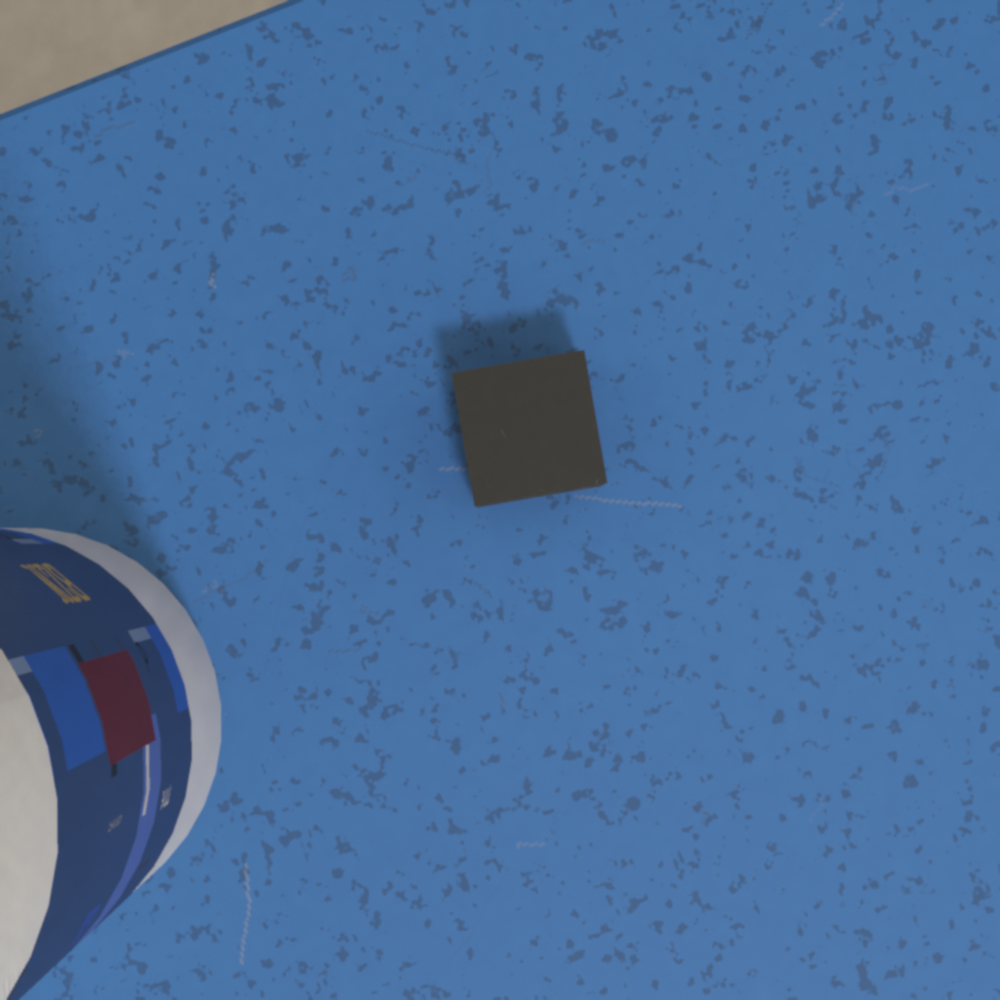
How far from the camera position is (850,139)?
432 mm

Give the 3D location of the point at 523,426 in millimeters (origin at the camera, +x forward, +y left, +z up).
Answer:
(403, -5, 15)

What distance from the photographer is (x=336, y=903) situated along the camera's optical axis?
0.429 metres

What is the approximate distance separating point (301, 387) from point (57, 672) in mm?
146

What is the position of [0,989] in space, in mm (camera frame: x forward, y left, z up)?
(263, 68, -67)

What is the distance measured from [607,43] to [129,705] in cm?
19.2

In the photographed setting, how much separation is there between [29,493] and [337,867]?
10.9 centimetres

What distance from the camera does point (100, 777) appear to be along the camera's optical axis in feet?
0.996

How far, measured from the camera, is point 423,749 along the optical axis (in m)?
0.430

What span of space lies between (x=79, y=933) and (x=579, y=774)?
0.140 meters

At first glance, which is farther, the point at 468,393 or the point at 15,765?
the point at 468,393

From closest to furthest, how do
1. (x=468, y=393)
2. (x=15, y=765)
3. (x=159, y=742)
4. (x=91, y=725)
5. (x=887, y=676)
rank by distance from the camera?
(x=15, y=765), (x=91, y=725), (x=159, y=742), (x=468, y=393), (x=887, y=676)

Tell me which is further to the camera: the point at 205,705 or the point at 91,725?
the point at 205,705

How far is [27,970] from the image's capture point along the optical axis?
0.279 meters

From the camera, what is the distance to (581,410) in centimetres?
40.3

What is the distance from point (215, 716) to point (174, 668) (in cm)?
3.9

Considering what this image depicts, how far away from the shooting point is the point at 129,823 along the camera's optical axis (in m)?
0.330

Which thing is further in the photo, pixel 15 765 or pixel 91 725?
pixel 91 725

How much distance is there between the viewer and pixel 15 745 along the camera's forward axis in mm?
260

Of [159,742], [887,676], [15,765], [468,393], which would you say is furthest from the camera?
[887,676]

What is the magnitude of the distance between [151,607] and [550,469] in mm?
88

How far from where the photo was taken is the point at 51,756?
0.276 metres

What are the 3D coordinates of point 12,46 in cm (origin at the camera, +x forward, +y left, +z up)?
(133.1, 33.8, 31.5)
